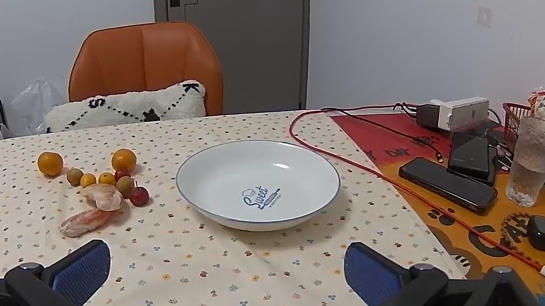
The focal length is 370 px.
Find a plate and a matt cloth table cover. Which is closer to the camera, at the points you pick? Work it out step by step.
Plate: at (249, 185), depth ≈ 50.6 cm
Matt cloth table cover: at (189, 278), depth ≈ 34.8 cm
Depths: 34.8 < 50.6
Closer to the camera: matt cloth table cover
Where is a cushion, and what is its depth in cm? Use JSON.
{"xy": [183, 99], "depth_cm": 107.7}
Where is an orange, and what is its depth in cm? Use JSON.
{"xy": [49, 163], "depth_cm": 53.5}
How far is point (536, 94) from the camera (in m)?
0.595
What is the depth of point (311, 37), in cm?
206.3
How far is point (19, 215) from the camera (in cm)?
45.0
